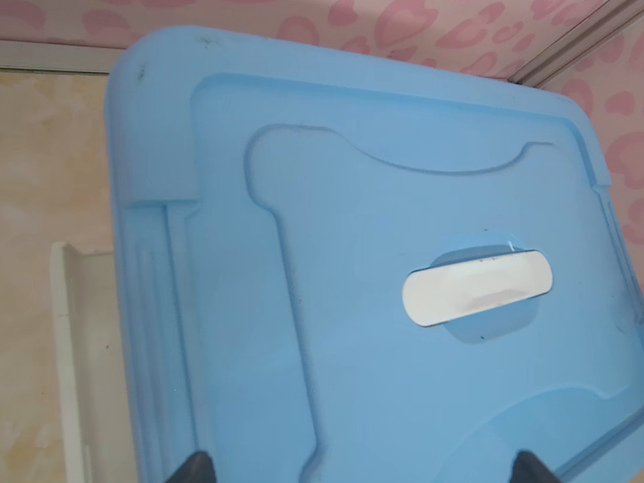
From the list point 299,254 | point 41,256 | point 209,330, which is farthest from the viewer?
point 41,256

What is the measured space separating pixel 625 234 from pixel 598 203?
351 mm

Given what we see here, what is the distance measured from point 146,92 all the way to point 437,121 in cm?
14.8

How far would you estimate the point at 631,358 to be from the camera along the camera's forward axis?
0.817 feet

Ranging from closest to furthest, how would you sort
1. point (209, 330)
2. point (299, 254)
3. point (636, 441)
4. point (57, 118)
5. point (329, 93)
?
point (209, 330)
point (299, 254)
point (329, 93)
point (636, 441)
point (57, 118)

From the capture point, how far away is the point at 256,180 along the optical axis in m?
0.164

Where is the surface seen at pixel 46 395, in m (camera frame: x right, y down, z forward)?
(-0.170, 0.090, 0.264)

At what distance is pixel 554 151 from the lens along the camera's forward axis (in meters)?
0.270

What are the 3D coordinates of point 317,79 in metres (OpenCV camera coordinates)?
(-0.001, -0.070, 0.186)

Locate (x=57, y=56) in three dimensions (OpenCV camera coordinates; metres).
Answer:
(-0.200, -0.133, 0.328)

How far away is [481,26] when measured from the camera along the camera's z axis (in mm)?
470

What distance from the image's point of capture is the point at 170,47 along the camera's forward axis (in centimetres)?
15.8

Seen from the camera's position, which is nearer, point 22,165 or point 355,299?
point 355,299

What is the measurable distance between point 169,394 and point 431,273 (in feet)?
0.396

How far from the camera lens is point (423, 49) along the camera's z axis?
48.5 cm

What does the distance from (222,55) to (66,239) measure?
7.67 inches

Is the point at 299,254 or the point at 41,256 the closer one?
the point at 299,254

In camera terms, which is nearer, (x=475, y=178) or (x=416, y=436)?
(x=416, y=436)

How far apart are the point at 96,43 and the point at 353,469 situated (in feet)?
1.200

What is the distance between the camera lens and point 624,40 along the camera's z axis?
505mm

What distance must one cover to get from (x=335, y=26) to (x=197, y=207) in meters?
0.324

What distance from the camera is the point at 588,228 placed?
0.873 ft

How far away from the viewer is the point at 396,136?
0.205 metres
